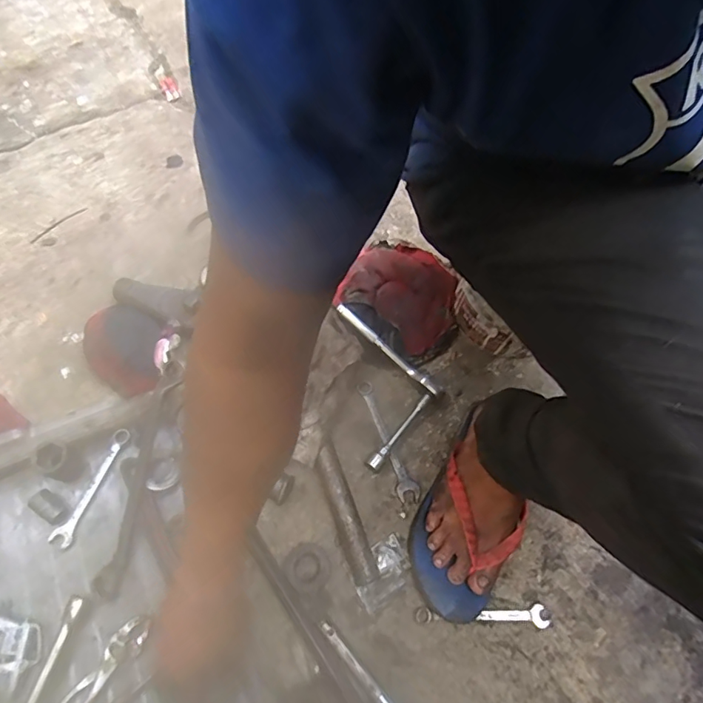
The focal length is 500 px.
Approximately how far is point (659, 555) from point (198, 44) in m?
0.34

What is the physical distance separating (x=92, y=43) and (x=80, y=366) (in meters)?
0.70

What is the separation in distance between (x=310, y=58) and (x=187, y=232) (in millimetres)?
663

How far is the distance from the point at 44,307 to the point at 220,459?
1.762 feet

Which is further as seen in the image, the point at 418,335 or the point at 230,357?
the point at 418,335

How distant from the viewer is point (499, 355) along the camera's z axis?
0.71 meters

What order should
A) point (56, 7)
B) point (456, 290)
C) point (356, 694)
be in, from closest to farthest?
point (356, 694), point (456, 290), point (56, 7)

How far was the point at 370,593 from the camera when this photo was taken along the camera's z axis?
57.0 centimetres

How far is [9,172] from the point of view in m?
0.82

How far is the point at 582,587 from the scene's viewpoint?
586 mm

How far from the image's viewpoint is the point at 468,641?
1.835 feet

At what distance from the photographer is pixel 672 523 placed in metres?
0.25

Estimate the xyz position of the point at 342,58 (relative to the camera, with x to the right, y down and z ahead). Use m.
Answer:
(-0.003, -0.100, 0.169)

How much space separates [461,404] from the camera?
68.4 centimetres

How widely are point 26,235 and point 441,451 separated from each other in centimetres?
70.3

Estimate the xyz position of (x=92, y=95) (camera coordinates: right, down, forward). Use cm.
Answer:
(-47.1, -46.6, 90.6)

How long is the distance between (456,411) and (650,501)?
416mm

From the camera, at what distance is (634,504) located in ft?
0.92

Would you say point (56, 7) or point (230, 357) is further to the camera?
point (56, 7)

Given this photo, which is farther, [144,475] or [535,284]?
[144,475]

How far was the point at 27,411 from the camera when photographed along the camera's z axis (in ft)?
2.12

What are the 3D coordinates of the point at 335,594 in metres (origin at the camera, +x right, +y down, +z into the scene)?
(-0.018, 0.280, 0.573)

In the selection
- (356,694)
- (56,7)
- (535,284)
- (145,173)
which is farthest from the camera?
(56,7)
